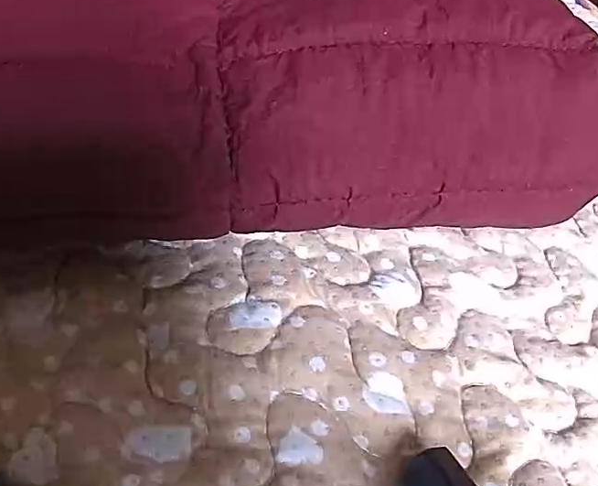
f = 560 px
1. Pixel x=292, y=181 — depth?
About 0.115 m.
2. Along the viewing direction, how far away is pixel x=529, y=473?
The camera is 0.115 m from pixel x=529, y=473.
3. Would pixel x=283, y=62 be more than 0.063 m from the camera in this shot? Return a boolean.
true
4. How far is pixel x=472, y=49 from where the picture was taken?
It's 0.123 m away.
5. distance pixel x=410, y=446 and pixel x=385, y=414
Looks like 0.009 m.
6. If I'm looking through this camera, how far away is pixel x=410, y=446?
Roughly 0.116 m.
